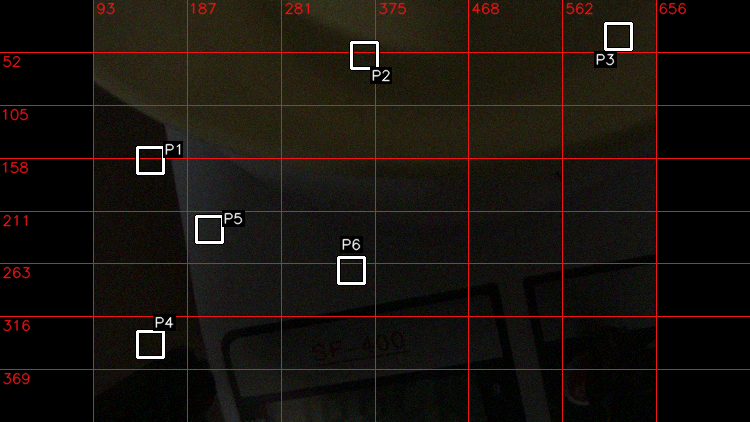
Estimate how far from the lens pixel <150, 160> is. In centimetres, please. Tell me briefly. Close to 14.1 centimeters.
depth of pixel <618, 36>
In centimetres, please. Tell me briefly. It's about 7.4 centimeters away.
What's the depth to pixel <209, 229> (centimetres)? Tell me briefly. It's about 11.0 centimeters away.
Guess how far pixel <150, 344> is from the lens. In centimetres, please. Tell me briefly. Depth: 13.9 centimeters.
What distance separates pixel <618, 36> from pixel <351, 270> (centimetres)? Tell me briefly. Straight line: 7.0 centimeters.
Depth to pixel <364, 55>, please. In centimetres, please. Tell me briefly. Maybe 8.6 centimeters.
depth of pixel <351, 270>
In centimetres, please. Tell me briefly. Maybe 10.2 centimeters.
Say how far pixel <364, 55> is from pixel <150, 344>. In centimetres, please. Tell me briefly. Looks like 11.0 centimeters.
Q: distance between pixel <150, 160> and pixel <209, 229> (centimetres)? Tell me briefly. Close to 4.7 centimeters.
